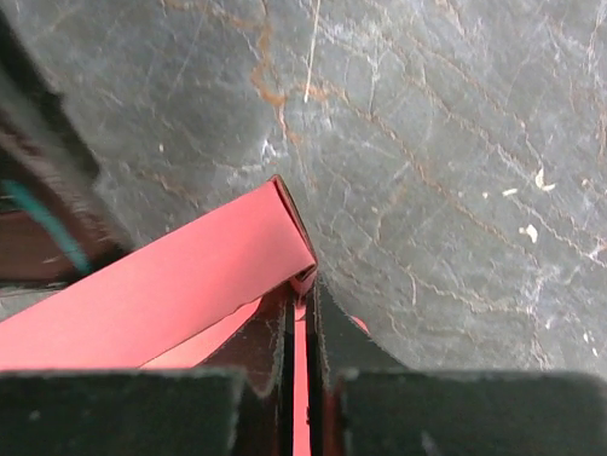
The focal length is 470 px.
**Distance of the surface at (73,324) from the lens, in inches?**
4.0 in.

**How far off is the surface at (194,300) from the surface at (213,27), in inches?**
4.4 in.

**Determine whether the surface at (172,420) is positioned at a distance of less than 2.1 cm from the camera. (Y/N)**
N.

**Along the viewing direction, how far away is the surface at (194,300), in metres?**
0.102 m.

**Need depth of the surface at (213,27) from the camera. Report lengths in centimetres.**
17.0 cm.

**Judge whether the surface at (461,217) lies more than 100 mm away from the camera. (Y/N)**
Y.

